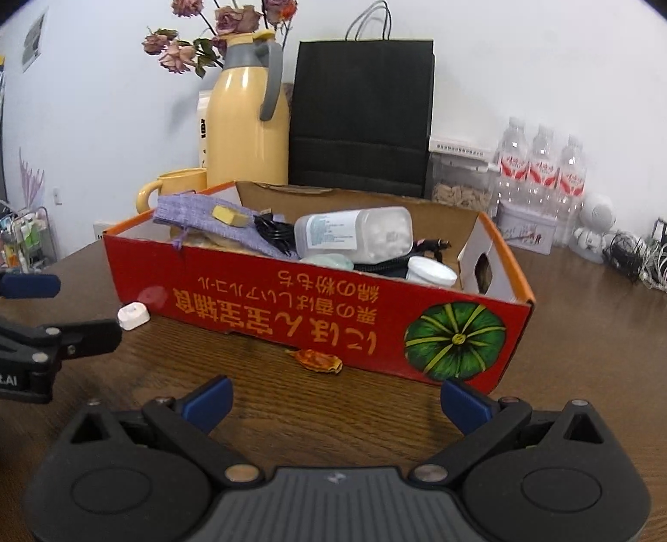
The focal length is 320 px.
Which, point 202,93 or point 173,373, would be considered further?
point 202,93

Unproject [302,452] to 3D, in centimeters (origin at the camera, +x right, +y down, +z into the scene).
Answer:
(-1.6, 9.0, 14.2)

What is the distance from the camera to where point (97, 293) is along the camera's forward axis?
272mm

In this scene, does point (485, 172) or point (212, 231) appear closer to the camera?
point (212, 231)

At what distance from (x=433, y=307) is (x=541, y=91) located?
590mm

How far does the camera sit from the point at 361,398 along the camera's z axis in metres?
0.178

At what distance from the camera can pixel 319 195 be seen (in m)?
0.391

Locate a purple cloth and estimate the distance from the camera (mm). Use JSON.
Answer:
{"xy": [203, 216], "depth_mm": 240}

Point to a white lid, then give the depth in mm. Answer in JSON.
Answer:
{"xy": [430, 268], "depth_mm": 242}

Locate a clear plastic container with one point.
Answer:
(354, 234)

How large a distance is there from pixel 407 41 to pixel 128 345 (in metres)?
0.560

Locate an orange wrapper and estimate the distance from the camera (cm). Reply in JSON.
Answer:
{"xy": [318, 361], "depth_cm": 19.0}

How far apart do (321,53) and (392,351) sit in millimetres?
542

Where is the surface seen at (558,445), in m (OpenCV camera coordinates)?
(0.051, 0.038, 0.051)

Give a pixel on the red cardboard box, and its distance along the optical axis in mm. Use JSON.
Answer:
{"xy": [294, 303], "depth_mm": 189}

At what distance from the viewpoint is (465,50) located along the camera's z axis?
478mm

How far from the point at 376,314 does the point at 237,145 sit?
14.99 inches

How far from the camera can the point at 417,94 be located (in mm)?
453

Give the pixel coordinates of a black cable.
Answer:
[272, 229]

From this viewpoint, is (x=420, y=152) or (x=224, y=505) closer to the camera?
(x=224, y=505)

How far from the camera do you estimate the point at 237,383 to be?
0.596 feet

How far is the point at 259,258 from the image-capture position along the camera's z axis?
18.2 cm

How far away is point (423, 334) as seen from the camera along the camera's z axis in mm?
172
